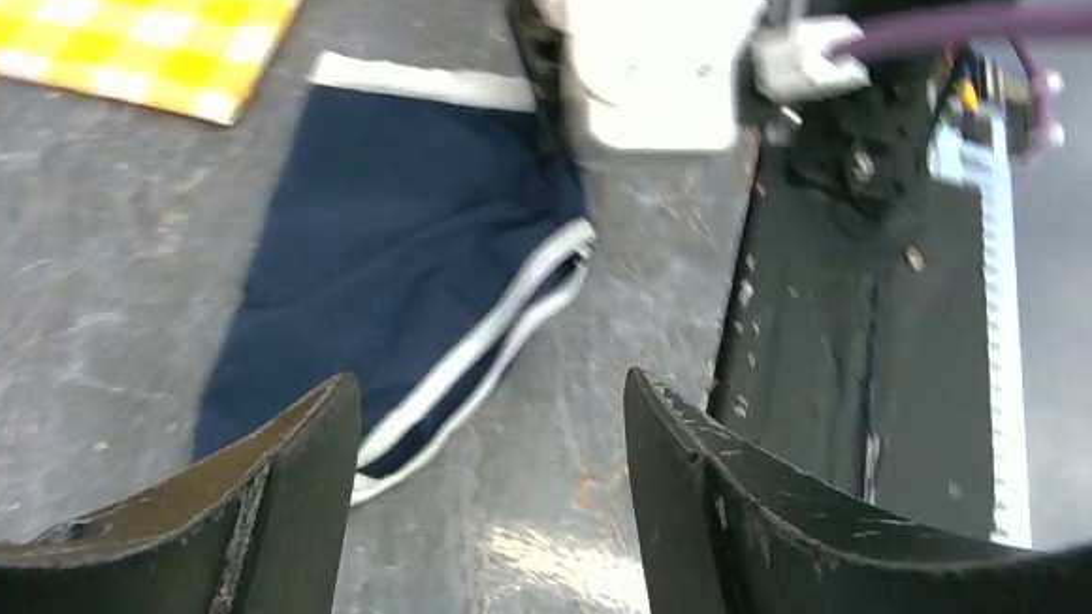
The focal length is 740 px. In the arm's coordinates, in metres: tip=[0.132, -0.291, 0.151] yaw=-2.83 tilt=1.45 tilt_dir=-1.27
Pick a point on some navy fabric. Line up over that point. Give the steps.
Navy fabric: pixel (411, 204)
Where the gripper would land: (477, 561)
Gap right in the image ≈ -0.032 m
Gap up in the image ≈ 0.152 m
Image right, in the arm's axes = (cos(yaw), sin(yaw)) = (cos(-2.83), sin(-2.83)) = (-0.952, -0.307)
Image up, in the arm's axes = (-sin(yaw), cos(yaw)) = (0.307, -0.952)
Move = gap right × image right + gap up × image up = -0.032 × (-0.952, -0.307) + 0.152 × (0.307, -0.952) = (0.077, -0.135) m
New position = tip + move = (0.132, -0.291) + (0.077, -0.135) = (0.209, -0.426) m
Length of the move = √(0.077² + (-0.135)²) = 0.155 m
Lined up to begin with (within 0.02 m)? 0.155 ≥ 0.02, so no
